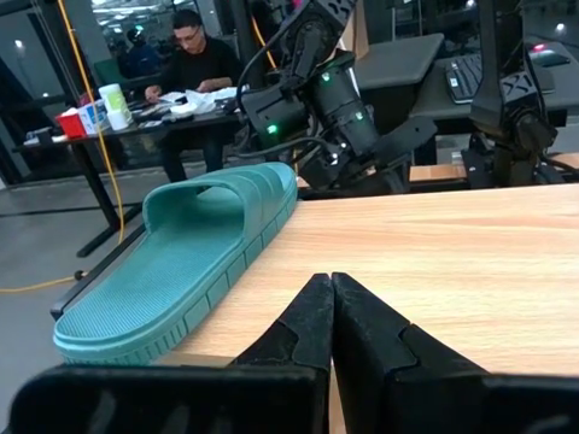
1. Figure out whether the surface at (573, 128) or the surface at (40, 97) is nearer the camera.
the surface at (573, 128)
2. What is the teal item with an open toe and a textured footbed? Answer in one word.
Slide
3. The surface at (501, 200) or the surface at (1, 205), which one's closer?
the surface at (501, 200)
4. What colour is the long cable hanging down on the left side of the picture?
The cable is orange-yellow.
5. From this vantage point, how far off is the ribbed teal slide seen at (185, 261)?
approximately 0.28 m
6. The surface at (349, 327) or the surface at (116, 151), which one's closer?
the surface at (349, 327)
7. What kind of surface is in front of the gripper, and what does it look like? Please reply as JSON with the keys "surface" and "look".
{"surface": "tabletop", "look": "light wood grain"}
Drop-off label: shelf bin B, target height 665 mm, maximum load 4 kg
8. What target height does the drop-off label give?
665 mm
